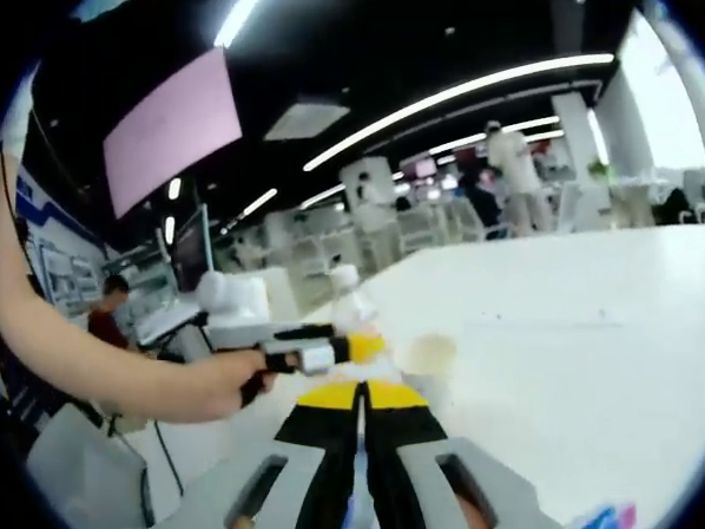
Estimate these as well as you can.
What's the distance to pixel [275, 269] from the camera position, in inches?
80.9 inches or so.
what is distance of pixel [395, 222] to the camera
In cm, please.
It's about 319.8 centimetres away.
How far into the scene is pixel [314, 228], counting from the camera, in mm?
It's 5305 millimetres away.
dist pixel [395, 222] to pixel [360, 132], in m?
They're about 2.269 metres apart.
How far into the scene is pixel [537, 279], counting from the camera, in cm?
Looks like 44.9 centimetres.
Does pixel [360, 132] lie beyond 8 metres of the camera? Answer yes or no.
No
